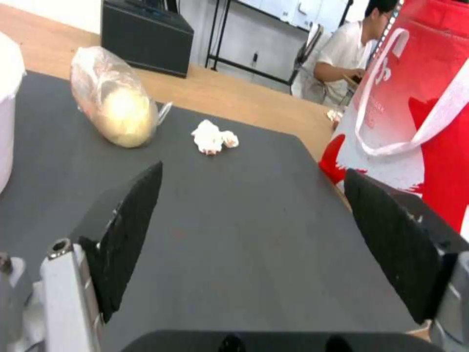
<question>Estimate the distance between the camera and the tissue at <213, 138>.</question>
<answer>41 cm</answer>
<question>Tell me how wide the tissue at <213, 138> is.</question>
<answer>7 cm</answer>
